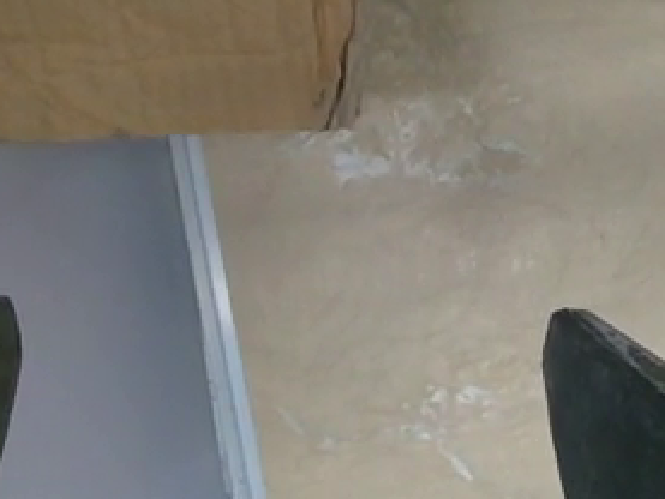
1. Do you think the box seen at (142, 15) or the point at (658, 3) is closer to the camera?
the box seen at (142, 15)
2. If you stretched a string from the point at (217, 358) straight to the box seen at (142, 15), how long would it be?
18.4 cm
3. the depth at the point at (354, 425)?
39.7 cm
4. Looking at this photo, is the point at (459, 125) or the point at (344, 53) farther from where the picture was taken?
the point at (459, 125)
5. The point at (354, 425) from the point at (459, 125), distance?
11.9 cm
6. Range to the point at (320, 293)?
39.5 cm
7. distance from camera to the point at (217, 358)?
41.2 cm
